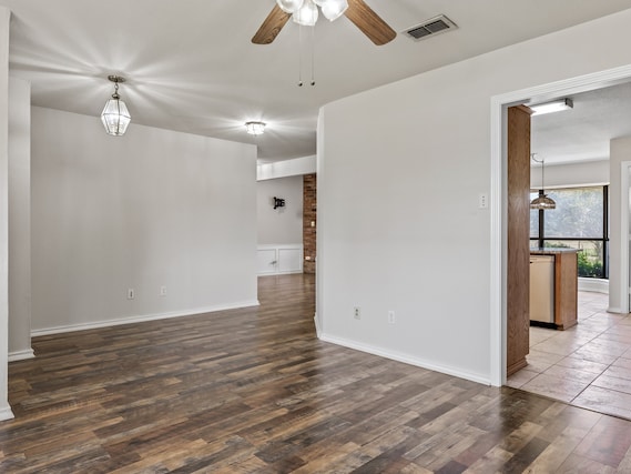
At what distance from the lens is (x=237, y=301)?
6.40 meters

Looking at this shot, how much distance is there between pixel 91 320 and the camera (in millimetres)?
5030

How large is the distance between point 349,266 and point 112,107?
103 inches

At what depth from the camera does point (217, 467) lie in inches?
82.7

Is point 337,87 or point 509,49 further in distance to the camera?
point 337,87

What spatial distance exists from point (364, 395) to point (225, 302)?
3.65 metres

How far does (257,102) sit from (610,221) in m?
5.51

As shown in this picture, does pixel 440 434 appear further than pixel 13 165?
No

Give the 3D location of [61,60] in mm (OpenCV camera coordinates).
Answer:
(-2042, -1418, 3432)

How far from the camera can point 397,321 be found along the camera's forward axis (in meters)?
3.88

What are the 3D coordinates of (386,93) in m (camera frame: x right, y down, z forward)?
(0.66, -1.33, 3.96)

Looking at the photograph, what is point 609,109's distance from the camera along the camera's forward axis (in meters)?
4.63

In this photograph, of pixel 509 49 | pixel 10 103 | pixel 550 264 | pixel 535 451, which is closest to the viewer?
pixel 535 451

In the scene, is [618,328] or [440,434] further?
[618,328]

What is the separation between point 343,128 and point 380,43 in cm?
211

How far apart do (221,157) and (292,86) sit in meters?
2.55

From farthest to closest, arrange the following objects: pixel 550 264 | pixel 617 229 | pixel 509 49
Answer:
pixel 617 229, pixel 550 264, pixel 509 49

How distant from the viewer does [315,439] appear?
7.86 feet

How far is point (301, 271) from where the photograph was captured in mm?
11767

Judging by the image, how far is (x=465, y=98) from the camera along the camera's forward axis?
3.38 m

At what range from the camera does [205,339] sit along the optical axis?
4.56 m

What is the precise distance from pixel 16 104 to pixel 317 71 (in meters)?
2.76

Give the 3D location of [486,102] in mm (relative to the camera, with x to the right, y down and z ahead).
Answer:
(1305, -1025, 3247)
